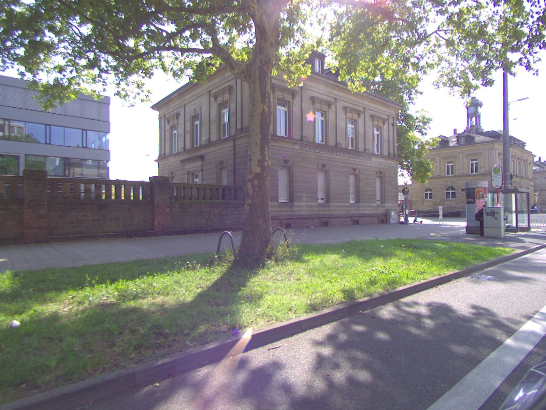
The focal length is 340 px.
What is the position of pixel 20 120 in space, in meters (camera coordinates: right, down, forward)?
(-29.71, -9.57, 39.52)

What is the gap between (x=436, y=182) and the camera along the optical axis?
2096 inches

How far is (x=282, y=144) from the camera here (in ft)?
66.1

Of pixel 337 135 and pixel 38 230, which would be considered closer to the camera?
pixel 38 230

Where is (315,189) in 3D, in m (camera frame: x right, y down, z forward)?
(2.76, -0.95, 21.98)

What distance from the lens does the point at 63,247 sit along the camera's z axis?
10857mm

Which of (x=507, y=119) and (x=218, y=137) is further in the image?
(x=507, y=119)

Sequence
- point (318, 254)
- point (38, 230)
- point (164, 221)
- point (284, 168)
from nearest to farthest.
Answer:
point (318, 254), point (38, 230), point (164, 221), point (284, 168)

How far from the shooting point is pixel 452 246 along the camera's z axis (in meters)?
11.2

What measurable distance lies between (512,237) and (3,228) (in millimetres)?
20810

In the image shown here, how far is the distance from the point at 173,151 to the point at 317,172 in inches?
471

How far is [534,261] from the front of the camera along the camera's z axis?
9393 mm

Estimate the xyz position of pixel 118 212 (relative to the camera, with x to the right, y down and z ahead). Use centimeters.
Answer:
(-643, 29, 1409)

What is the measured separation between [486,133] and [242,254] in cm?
5605

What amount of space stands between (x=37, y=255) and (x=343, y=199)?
18.7 m

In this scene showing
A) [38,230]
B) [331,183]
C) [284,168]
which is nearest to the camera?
[38,230]

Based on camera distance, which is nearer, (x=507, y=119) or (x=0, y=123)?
(x=507, y=119)

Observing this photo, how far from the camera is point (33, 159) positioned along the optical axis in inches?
1592

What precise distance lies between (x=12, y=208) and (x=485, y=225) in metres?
20.7

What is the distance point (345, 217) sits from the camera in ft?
78.5

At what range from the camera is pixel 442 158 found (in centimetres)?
5272

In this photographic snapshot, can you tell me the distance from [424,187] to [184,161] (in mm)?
43202

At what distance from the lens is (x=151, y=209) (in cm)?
1499
